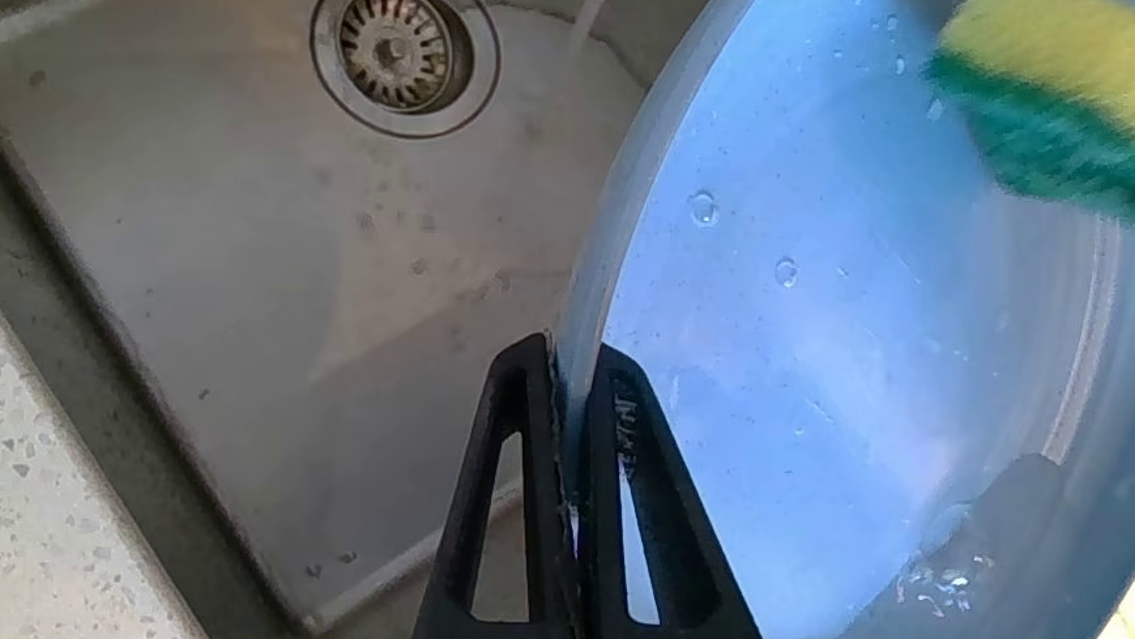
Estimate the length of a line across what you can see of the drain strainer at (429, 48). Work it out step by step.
Physical size ≈ 11.9 cm
Edges: (312, 48), (498, 48)
Size in the image = 498 - 312 = 186 px
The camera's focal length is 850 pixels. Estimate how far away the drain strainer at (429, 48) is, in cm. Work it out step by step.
Depth = focal length × physical size / size in the image = 850 × 11.9 / 186 = 54.4 cm
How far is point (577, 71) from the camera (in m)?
0.560
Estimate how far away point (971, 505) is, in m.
0.215
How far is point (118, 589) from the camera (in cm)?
24.2
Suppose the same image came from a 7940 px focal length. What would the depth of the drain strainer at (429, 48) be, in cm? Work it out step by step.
Depth = focal length × physical size / size in the image = 7940 × 11.9 / 186 = 508.0 cm
